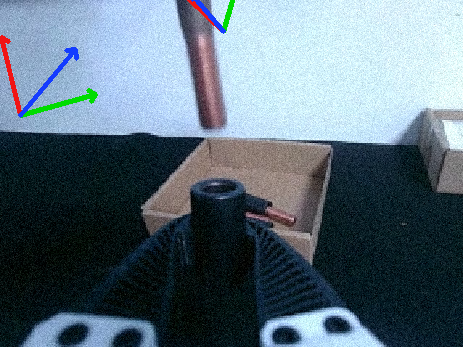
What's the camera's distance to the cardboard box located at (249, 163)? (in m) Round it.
0.41 m
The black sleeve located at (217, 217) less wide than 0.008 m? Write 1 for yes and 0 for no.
0
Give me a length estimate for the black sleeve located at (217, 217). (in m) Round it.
0.04 m
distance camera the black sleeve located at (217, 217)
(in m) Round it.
0.11 m
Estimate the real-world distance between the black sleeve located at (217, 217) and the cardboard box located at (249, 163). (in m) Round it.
0.30 m
